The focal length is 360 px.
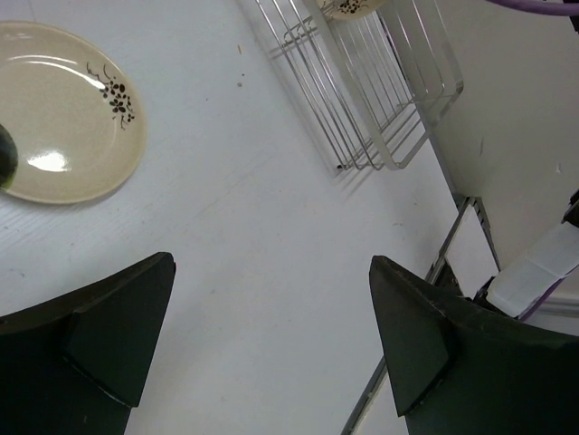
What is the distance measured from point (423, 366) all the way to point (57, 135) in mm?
343

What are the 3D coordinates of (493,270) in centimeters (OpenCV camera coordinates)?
(54.5, 12.8, 91.1)

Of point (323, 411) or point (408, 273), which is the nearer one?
point (408, 273)

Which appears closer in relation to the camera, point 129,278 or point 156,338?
point 129,278

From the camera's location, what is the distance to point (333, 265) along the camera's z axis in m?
0.533

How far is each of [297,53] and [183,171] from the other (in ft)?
0.871

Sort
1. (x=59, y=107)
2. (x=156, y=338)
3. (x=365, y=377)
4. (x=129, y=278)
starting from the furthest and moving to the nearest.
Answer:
(x=365, y=377) > (x=59, y=107) > (x=156, y=338) > (x=129, y=278)

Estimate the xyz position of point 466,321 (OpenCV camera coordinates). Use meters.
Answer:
(0.040, 0.022, 0.078)

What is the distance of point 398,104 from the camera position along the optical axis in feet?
2.254

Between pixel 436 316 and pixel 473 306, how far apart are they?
0.046 feet

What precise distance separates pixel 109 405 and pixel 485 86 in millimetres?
825

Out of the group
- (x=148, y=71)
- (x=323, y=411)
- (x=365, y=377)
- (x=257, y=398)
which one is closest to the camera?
(x=148, y=71)

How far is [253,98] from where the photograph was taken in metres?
0.460

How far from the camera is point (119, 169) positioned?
0.333 meters

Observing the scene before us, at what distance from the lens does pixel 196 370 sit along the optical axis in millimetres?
382

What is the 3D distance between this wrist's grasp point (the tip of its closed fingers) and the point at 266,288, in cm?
30.8

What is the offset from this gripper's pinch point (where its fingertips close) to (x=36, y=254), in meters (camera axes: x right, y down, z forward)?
(-0.203, 0.011, 0.148)

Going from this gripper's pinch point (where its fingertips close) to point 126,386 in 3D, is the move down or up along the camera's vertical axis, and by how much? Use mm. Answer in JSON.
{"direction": "down", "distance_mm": 34}

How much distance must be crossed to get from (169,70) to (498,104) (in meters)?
0.652

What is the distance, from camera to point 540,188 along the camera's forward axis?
0.763 meters

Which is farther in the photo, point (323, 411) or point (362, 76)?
point (362, 76)

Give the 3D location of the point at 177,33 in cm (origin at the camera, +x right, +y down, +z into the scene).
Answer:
(-11.9, -21.2, 39.8)

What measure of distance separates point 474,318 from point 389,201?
1.909 feet

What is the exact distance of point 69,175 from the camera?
315 millimetres

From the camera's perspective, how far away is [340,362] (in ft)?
1.729

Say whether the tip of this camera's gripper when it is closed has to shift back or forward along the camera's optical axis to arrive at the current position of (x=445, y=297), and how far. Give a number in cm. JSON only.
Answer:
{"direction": "back", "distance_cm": 5.3}

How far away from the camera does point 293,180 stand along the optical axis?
494mm
